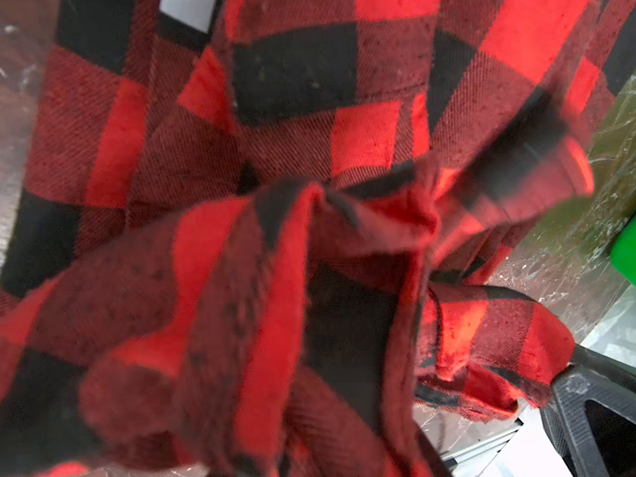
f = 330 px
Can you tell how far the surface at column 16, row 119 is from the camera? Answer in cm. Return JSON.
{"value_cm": 9.8}
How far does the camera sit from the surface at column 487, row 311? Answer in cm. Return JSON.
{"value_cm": 16.5}
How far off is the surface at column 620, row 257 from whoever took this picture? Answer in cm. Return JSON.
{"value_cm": 34.7}
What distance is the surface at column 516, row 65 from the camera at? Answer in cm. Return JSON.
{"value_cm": 11.4}
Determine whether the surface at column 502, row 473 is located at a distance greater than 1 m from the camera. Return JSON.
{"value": false}
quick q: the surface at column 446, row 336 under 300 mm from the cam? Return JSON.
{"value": true}
